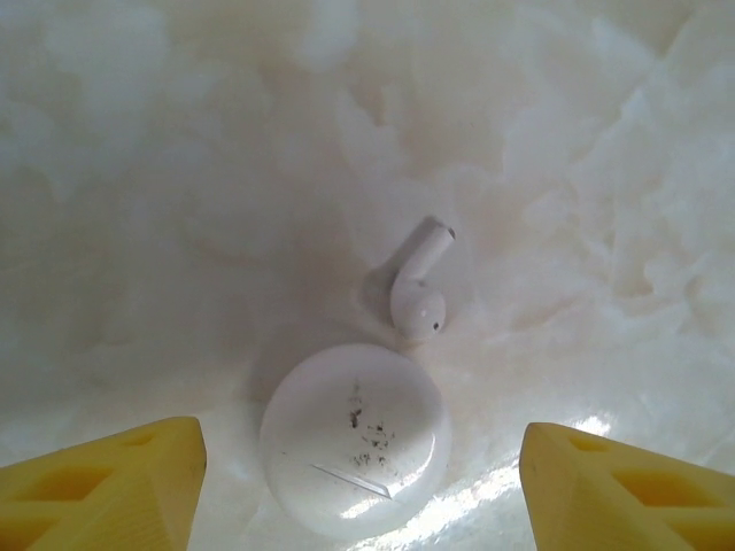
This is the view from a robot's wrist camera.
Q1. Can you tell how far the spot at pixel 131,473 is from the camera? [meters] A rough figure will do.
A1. 0.07 m

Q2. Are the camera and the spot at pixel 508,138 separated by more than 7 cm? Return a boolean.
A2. True

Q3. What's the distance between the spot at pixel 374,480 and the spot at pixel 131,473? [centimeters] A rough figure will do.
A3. 6 cm

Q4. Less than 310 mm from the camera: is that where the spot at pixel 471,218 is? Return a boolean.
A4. True

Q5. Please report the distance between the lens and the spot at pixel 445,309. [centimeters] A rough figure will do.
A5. 13 cm

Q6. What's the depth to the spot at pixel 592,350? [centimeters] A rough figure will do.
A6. 14 cm

